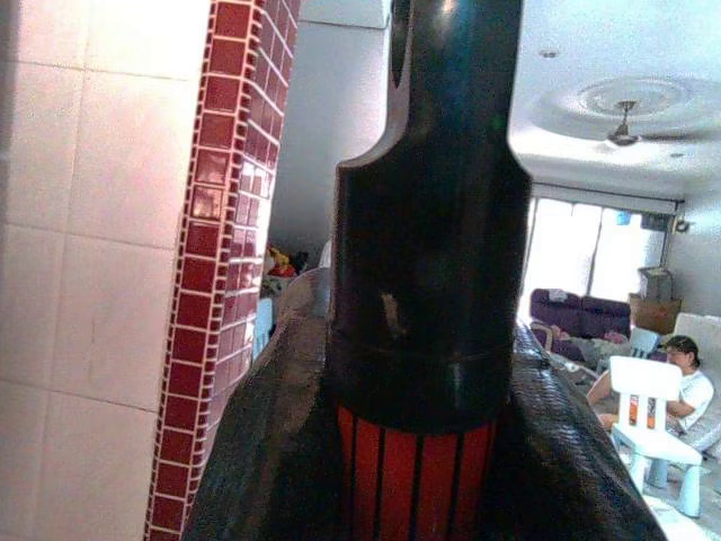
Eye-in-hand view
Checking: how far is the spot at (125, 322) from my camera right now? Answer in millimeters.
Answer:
654 mm
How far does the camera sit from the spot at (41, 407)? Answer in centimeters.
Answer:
67.9 cm
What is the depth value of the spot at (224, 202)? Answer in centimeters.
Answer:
61.4 cm
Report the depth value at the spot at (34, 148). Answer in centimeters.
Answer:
65.0 cm
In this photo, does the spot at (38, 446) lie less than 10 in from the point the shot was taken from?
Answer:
No
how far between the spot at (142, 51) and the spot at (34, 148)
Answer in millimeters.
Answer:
213 mm
